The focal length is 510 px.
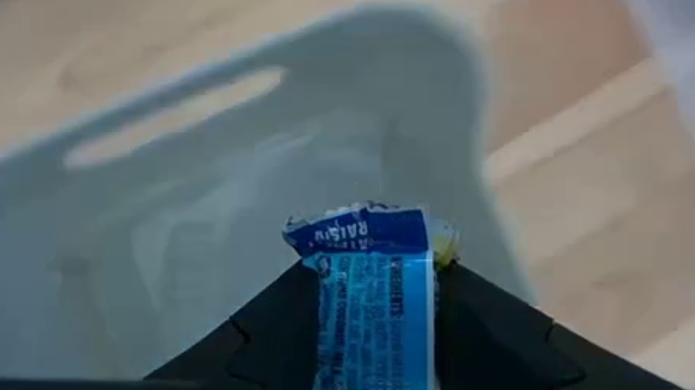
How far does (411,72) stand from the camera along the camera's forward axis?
189 mm

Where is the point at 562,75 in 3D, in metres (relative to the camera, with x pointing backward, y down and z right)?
(-0.196, -0.045, 0.080)

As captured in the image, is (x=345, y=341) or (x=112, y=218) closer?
(x=345, y=341)

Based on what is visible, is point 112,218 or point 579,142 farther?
point 579,142

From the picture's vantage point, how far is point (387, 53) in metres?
0.188

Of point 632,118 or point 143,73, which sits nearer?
point 143,73

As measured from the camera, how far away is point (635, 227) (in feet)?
0.648

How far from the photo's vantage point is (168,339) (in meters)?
0.170

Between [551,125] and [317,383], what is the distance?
14.8 centimetres

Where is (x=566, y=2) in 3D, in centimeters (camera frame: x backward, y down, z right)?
(-19.8, -7.4, 8.3)

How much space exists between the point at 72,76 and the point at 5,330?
3.65 inches

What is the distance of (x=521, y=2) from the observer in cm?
19.5

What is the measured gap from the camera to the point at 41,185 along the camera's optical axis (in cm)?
17.0

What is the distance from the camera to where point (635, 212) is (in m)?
0.198

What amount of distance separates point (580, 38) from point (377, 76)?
8.0cm

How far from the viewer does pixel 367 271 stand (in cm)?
9.0

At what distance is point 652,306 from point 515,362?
162mm
